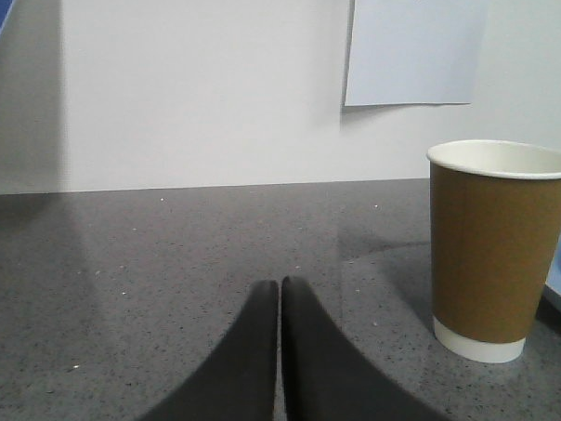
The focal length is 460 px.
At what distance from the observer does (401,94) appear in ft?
2.154

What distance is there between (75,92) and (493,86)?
59.9 cm

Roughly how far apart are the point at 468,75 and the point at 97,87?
0.526m

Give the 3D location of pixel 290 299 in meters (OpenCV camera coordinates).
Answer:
(0.002, 0.020, 0.101)

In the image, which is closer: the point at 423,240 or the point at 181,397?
the point at 181,397

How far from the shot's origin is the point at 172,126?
644mm

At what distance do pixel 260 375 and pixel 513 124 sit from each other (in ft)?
2.439

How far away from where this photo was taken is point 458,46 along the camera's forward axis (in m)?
0.646

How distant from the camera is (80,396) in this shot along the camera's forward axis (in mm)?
274

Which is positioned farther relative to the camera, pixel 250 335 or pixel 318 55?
pixel 318 55

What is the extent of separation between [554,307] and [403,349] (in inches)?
5.66

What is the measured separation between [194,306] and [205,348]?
0.185 ft

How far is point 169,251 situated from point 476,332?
0.293 m

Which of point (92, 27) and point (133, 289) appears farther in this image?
point (92, 27)

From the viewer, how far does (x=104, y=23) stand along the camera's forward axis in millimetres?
585

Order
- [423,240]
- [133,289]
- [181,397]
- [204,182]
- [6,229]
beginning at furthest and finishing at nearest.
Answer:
[204,182] → [6,229] → [423,240] → [133,289] → [181,397]

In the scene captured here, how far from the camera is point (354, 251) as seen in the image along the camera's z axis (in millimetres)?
463

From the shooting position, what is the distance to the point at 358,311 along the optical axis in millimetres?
357

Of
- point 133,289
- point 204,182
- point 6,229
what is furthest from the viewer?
point 204,182

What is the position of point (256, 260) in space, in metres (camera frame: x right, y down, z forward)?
(-0.023, 0.048, 0.442)

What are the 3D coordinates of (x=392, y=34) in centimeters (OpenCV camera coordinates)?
(15.5, -24.3, 62.4)

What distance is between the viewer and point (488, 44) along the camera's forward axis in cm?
65.6

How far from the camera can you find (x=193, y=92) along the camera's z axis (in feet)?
2.069
